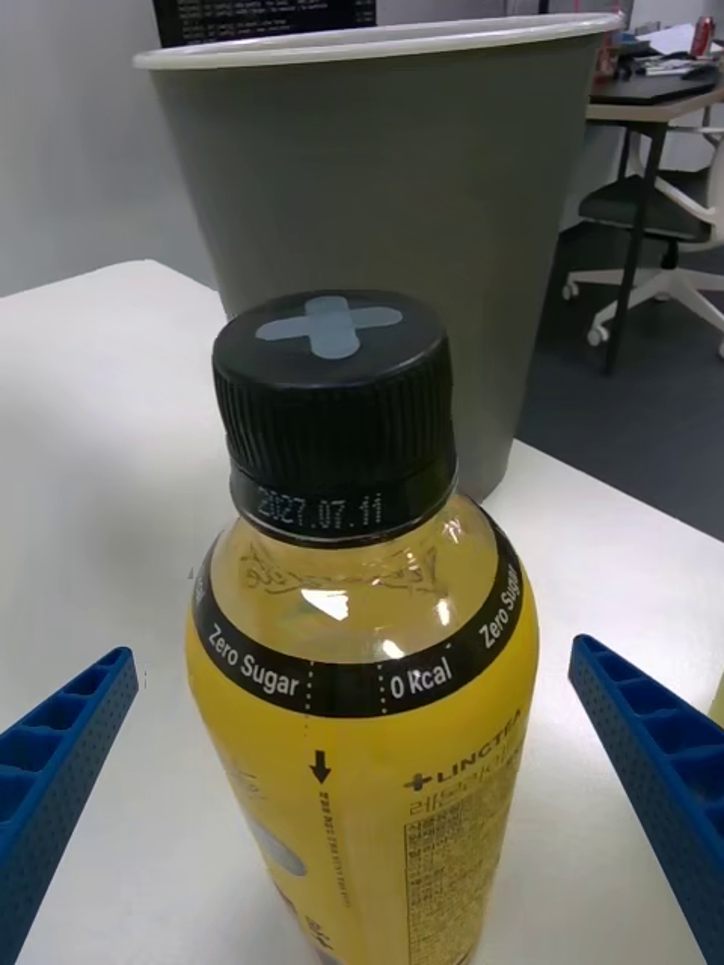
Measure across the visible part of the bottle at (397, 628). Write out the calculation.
True size ≈ 5.7 cm
Edges: (187, 628), (536, 628)
Size in pixels = 536 − 187 = 349 px
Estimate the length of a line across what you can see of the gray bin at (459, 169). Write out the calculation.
True size ≈ 17.0 cm
Edges: (181, 165), (551, 258)
Size in pixels = √((551 − 181)² + (258 − 165)²) = 382 px
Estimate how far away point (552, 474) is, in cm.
37.8
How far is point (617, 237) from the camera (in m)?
2.918
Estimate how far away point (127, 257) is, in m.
1.603
